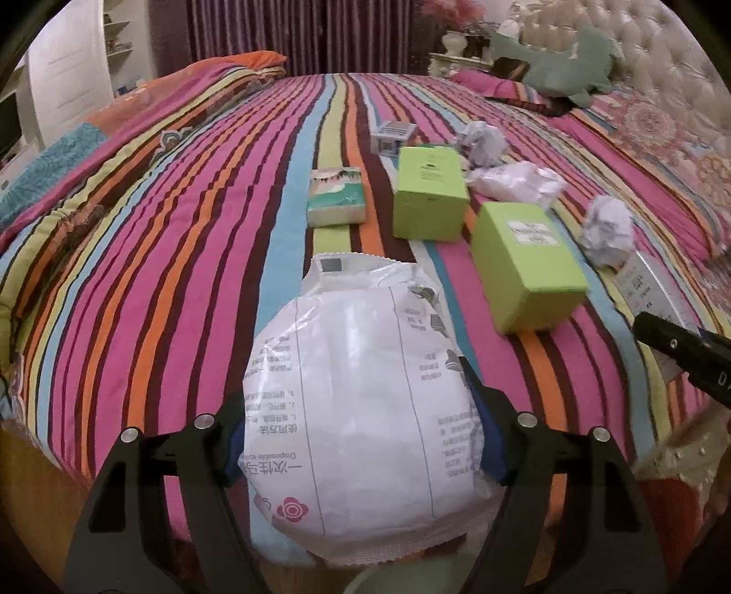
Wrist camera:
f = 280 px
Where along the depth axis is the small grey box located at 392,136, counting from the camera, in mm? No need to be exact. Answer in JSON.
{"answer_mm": 305}
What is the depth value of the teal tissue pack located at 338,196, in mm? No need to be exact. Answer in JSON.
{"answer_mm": 225}
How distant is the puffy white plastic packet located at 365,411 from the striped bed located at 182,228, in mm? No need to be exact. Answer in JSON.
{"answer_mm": 269}
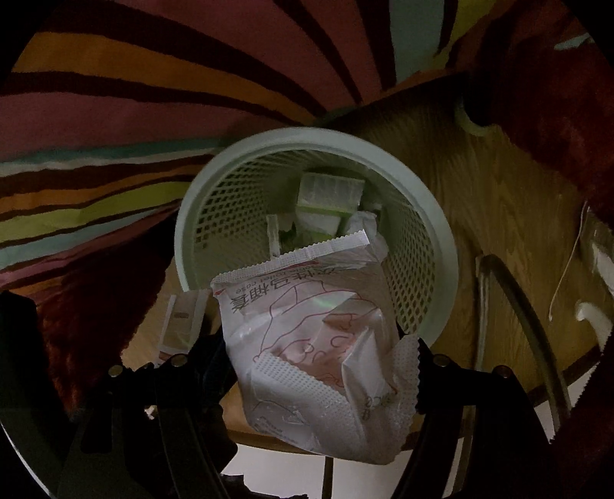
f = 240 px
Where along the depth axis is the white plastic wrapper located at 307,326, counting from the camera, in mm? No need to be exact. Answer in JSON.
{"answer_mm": 79}
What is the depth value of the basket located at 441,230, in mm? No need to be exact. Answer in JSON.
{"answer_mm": 145}
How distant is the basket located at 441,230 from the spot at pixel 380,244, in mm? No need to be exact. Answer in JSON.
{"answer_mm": 137}
